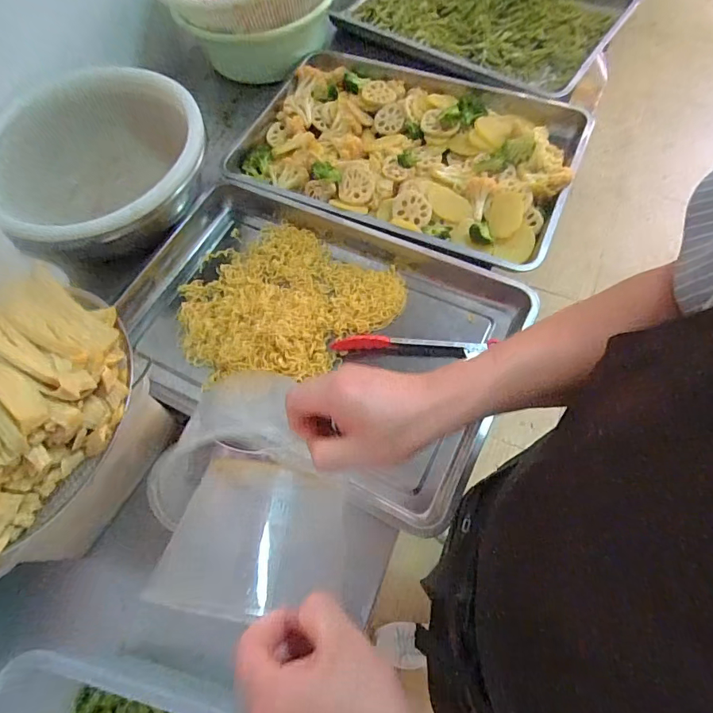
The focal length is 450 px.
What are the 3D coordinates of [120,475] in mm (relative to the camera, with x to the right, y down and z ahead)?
(-268, 136, 515)

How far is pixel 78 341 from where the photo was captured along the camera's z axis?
1.387 ft

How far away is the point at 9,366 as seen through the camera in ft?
1.240

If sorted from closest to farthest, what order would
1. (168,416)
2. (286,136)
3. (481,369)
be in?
(481,369) → (168,416) → (286,136)

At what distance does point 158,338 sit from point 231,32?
0.529 meters

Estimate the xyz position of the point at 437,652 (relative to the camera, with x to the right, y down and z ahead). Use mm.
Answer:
(73, 267, 409)

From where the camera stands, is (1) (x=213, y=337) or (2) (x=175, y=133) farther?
(2) (x=175, y=133)

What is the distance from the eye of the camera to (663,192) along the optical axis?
1485 millimetres

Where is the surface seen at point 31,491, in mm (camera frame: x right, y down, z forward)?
(-283, 117, 395)

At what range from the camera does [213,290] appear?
0.694 metres

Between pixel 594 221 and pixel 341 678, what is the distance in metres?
1.558

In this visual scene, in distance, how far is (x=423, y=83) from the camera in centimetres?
80.8

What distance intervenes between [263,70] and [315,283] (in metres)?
0.486

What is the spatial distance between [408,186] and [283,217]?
0.208 metres

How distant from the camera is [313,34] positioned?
81.7 centimetres

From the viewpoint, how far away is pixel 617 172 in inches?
59.36

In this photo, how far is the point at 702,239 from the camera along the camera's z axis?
298mm

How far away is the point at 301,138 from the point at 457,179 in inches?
10.90

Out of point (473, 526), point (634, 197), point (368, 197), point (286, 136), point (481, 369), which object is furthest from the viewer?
point (634, 197)

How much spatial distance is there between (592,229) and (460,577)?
138.9cm

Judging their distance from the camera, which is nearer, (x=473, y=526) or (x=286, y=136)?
(x=473, y=526)

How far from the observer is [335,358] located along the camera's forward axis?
64.9 cm

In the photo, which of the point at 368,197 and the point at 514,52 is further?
the point at 514,52
